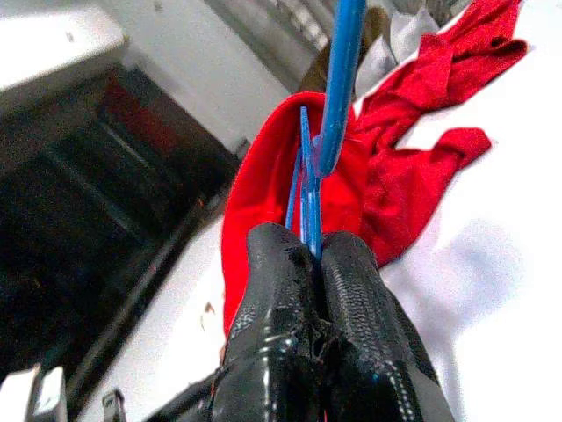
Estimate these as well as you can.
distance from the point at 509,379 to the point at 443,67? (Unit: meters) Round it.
roughly 0.38 m

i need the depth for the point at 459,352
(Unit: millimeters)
Somewhere near 189 mm.

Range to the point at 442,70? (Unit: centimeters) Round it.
Around 43 cm.

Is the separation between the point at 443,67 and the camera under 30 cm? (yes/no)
no

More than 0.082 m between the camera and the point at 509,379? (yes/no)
yes

